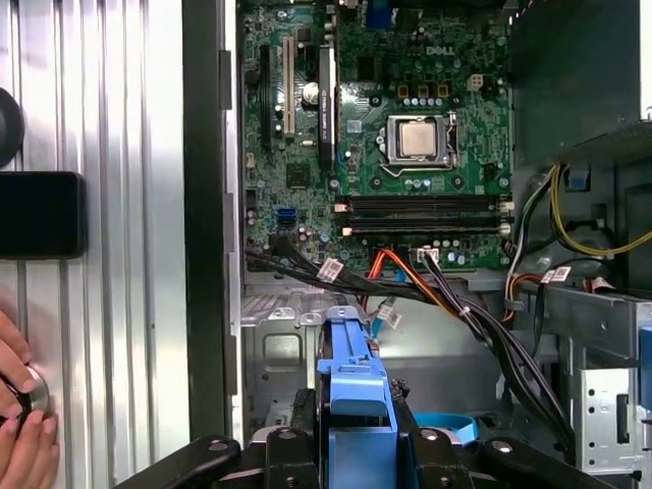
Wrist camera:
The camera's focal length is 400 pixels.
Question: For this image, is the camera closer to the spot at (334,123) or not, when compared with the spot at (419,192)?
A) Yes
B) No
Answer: A) Yes

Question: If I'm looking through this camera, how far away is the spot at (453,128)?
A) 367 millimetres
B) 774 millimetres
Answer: A) 367 millimetres

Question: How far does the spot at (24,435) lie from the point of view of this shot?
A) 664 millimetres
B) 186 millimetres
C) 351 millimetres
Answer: C) 351 millimetres

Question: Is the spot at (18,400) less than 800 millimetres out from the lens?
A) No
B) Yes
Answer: B) Yes

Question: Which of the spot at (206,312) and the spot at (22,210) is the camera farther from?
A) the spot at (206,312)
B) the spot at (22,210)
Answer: B) the spot at (22,210)

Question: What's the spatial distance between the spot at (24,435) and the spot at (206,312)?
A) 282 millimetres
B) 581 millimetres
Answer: A) 282 millimetres

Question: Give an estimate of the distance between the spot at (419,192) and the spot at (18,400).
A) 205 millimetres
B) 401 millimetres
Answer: B) 401 millimetres

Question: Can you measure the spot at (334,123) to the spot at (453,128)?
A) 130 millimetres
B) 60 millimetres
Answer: A) 130 millimetres

